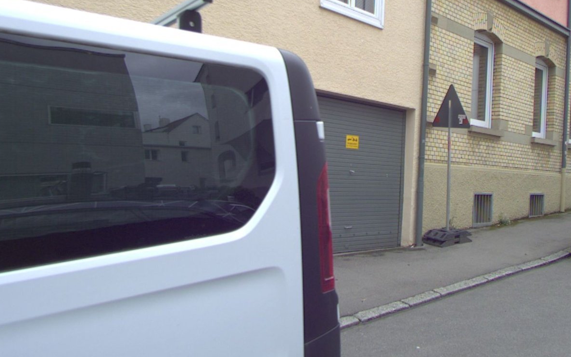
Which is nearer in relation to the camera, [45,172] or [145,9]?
[45,172]

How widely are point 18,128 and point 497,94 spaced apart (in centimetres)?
1085

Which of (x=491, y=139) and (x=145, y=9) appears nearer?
(x=145, y=9)

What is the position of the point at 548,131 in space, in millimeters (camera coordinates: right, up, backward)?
(6874, 1192, -12258)

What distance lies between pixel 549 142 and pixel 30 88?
12851 millimetres

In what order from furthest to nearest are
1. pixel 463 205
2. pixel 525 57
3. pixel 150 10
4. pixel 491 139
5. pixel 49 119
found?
1. pixel 525 57
2. pixel 491 139
3. pixel 463 205
4. pixel 150 10
5. pixel 49 119

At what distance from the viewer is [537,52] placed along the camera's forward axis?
444 inches

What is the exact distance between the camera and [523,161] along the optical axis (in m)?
11.0

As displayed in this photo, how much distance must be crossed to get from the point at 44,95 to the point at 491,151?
33.6ft

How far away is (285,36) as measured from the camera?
4.92ft

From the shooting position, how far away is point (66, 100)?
4.51ft

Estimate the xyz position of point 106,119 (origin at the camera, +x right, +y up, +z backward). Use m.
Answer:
(-0.50, 0.16, -1.36)

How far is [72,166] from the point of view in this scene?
4.09ft

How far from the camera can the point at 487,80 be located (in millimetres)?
10547

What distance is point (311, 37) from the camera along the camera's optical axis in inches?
62.3

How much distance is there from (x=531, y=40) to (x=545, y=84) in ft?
5.59

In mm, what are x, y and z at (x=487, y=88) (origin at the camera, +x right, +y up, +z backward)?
(4536, 1952, -10505)

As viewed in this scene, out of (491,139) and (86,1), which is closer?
(86,1)

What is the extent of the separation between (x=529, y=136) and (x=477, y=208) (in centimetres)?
247

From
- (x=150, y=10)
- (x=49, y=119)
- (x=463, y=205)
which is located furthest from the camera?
(x=463, y=205)

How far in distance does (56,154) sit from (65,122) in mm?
178

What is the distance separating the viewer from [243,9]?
5.14 ft

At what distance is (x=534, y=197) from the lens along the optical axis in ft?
39.2
